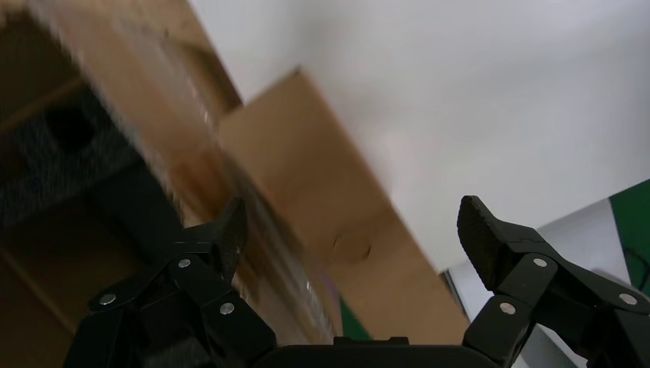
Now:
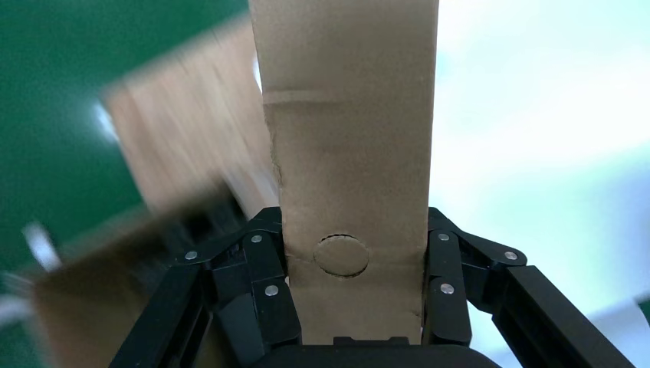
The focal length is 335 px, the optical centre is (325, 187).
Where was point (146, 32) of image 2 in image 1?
out of view
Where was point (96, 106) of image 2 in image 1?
out of view
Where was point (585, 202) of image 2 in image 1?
[593, 67]
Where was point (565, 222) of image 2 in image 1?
[565, 97]
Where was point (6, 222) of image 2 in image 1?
out of view
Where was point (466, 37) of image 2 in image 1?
out of view
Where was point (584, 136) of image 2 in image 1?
out of view
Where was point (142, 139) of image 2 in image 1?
out of view
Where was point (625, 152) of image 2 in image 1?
out of view
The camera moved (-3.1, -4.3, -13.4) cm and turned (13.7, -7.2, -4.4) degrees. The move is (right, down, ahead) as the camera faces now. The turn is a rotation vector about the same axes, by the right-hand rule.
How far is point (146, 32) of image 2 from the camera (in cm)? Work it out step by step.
In image 1: out of view, so can't triangulate
Depth by eye ≈ 48.1 cm
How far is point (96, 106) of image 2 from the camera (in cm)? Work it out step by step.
In image 1: out of view, so can't triangulate
Depth by eye ≈ 49.5 cm
